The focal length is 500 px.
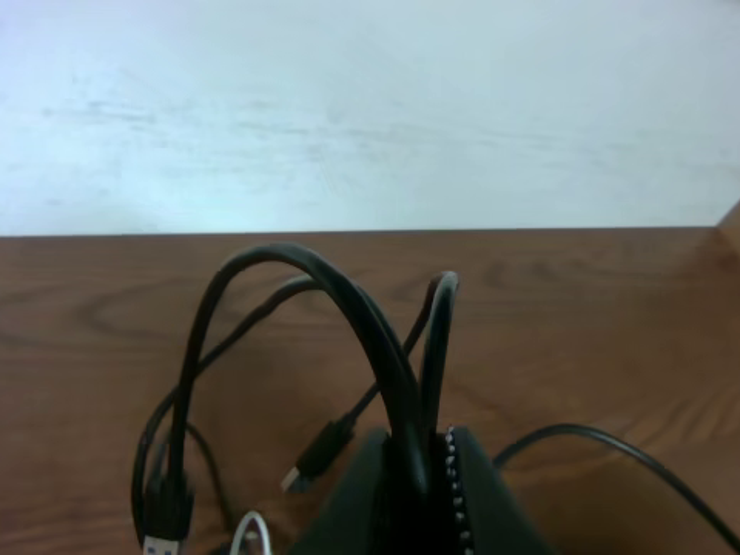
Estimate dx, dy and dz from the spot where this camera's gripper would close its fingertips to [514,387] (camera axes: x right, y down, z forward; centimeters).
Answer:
(14.9, 8.7, 44.0)

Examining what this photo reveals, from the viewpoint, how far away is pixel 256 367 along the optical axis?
483 mm

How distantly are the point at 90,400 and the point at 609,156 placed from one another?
25.67 inches

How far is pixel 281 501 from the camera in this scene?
0.41 metres

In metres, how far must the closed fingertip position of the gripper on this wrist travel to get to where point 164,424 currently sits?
0.39

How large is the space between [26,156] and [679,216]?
2.965 ft

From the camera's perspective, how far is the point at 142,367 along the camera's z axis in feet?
1.51

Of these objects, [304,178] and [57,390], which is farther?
[304,178]

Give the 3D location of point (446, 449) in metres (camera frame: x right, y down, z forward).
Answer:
(0.013, 0.029, 0.085)

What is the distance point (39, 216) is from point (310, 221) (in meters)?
0.26

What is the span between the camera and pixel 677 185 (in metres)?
0.75

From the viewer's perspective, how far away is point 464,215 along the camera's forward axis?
0.67 meters

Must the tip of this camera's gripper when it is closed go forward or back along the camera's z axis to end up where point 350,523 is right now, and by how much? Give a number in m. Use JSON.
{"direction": "back", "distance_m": 0.033}

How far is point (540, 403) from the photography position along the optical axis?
0.53m

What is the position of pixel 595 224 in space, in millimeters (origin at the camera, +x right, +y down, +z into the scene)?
(360, -85, 765)

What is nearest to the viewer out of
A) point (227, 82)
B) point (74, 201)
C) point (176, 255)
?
point (227, 82)

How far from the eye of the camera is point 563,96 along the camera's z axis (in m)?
0.55

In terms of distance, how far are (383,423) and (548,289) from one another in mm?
312

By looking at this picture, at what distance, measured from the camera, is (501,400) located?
0.52 m

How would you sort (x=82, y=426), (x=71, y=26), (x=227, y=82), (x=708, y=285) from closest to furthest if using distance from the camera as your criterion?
1. (x=71, y=26)
2. (x=82, y=426)
3. (x=227, y=82)
4. (x=708, y=285)

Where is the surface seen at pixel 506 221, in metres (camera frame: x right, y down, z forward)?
(0.196, -0.080, 0.702)

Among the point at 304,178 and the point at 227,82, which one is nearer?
the point at 227,82

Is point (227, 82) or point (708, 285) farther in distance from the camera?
point (708, 285)

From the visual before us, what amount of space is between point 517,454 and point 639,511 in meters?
0.14

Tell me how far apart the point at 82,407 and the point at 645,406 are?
0.57 meters

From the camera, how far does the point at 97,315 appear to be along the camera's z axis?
1.583 feet

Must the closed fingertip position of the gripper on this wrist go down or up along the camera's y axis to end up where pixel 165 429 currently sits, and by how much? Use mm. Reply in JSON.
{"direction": "down", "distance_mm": 91}
